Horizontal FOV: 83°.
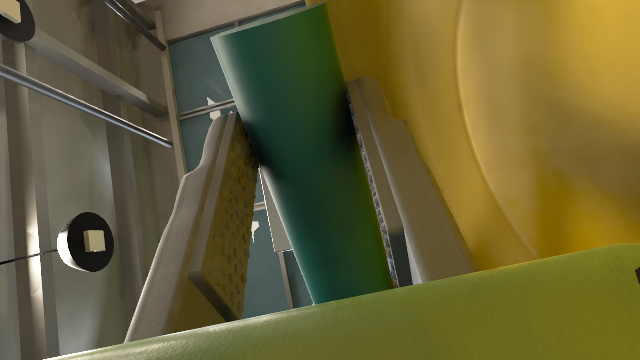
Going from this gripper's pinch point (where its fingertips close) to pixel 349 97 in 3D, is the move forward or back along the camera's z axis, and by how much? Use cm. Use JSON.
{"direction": "back", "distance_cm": 2.4}

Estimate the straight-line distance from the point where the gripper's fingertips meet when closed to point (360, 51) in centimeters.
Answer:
4.9

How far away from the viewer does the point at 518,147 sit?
11.9cm

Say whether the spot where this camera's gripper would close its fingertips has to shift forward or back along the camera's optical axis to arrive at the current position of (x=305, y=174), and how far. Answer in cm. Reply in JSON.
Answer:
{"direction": "back", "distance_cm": 1.9}

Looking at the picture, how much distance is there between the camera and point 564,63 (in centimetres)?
8.7

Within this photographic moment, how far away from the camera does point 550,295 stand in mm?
42

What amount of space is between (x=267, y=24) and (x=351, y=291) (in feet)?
0.350

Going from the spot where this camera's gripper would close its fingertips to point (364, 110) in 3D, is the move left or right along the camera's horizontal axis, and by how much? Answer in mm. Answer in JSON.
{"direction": "right", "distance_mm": 22}

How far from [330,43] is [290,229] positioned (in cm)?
7.1

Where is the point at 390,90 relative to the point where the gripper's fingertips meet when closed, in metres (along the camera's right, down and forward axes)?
(0.043, -0.015, 0.034)

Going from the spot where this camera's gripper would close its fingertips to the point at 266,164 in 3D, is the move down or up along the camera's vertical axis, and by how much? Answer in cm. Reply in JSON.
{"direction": "down", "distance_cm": 2.4}

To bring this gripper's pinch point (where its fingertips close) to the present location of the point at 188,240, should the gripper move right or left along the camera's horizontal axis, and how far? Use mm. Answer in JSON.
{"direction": "left", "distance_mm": 22}

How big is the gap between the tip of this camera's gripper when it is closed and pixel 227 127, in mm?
33

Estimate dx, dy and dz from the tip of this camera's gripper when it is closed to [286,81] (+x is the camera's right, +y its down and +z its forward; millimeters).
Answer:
(-2, -1, -33)

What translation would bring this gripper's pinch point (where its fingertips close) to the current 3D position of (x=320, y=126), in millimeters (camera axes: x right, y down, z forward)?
(8, 12, -25)

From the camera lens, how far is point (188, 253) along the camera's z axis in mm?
80

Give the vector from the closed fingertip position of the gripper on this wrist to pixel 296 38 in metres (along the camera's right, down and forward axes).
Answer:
(0.001, -0.012, -0.037)

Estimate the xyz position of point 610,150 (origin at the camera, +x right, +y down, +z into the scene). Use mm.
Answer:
(67, -7, 83)

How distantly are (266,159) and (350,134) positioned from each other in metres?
0.031

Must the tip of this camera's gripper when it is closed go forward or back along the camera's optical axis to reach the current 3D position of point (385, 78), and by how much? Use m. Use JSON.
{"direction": "forward", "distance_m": 0.032}
